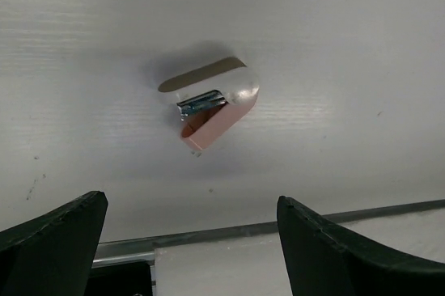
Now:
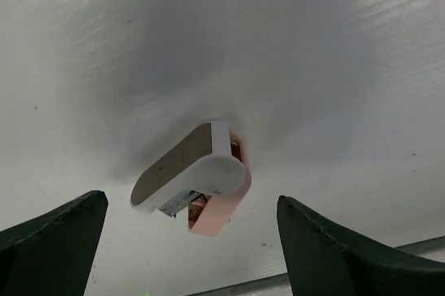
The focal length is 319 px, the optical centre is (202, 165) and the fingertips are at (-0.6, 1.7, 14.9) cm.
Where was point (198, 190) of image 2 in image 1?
[223, 94]
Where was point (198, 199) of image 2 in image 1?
[217, 102]
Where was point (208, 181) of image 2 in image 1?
[233, 89]
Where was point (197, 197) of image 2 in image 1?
[218, 100]
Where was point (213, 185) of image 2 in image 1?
[234, 93]
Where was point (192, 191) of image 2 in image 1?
[220, 93]
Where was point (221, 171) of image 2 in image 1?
[246, 84]
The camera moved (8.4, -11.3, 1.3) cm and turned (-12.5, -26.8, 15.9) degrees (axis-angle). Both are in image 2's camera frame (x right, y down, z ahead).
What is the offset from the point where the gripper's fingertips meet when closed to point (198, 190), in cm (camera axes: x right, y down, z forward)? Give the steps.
Same point in image 1: (223, 94)
Lens distortion: small
With the camera's turn undone = (223, 94) rotated by (12.5, 26.8, -15.9) degrees = (360, -29)
Shift in y = -29 - 190 = -219 px
Pixels from centre = -29 - 165 = -194 px
Depth = (focal length * move down - pixels from centre * move ahead) / shift = (319 * (-11.3) - (-194) * 1.3) / (-219) = (-3604.7 - (-252.2)) / (-219) = -3352.5 / (-219) = 15.3 cm
Right of the camera = (x - centre x) * depth / focal length = (198 - 202) * 15.3 / 319 = -0.2 cm
Down from the camera = (y - centre y) * depth / focal length = (190 - 165) * 15.3 / 319 = 1.2 cm
Offset = (right, down, depth) - fingertips = (-0.2, 1.2, 15.3) - (-0.6, 1.7, 14.9) = (0.4, -0.5, 0.4) cm
Between the fingers? maybe
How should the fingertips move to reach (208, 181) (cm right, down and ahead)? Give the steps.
Same point in image 1: (233, 89)
Lens distortion: small
With the camera's turn undone = (233, 89) rotated by (12.5, 26.8, -15.9) degrees = (372, -42)
Shift in y = -42 - 181 = -223 px
Pixels from centre = -42 - 165 = -207 px
Depth = (focal length * move down - pixels from centre * move ahead) / shift = (319 * (-11.3) - (-207) * 1.3) / (-223) = (-3604.7 - (-269.1)) / (-223) = -3335.6 / (-223) = 15.0 cm
Right of the camera = (x - centre x) * depth / focal length = (208 - 202) * 15.0 / 319 = 0.3 cm
Down from the camera = (y - centre y) * depth / focal length = (181 - 165) * 15.0 / 319 = 0.8 cm
Offset = (right, down, depth) - fingertips = (0.3, 0.8, 15.0) - (-0.6, 1.7, 14.9) = (0.9, -0.9, 0.1) cm
Between the fingers? maybe
